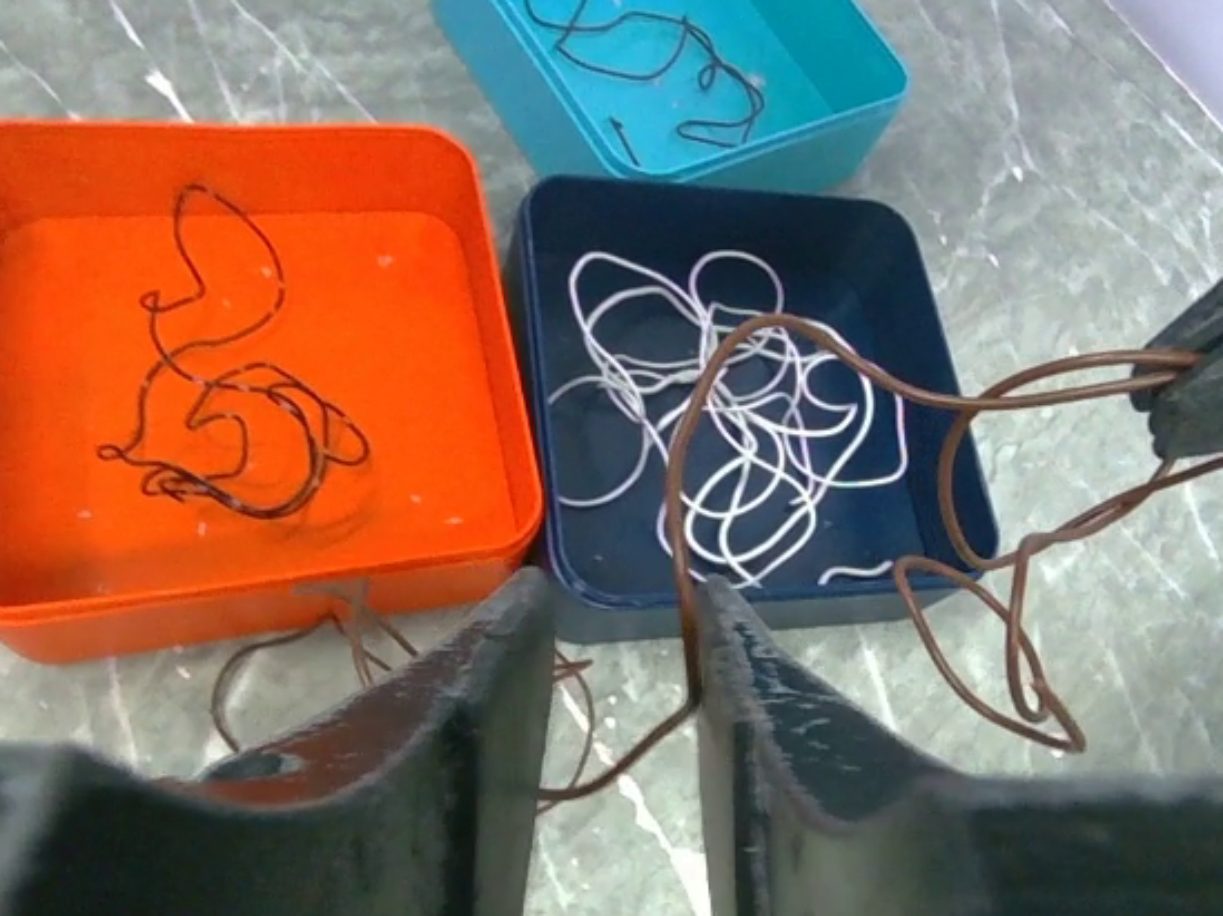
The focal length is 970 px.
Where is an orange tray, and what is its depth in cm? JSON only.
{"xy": [96, 569], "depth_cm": 33.8}
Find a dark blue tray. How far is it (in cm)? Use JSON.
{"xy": [838, 246], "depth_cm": 45.7}
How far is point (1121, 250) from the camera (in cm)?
57.1
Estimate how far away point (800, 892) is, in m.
0.050
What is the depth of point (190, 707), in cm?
33.2
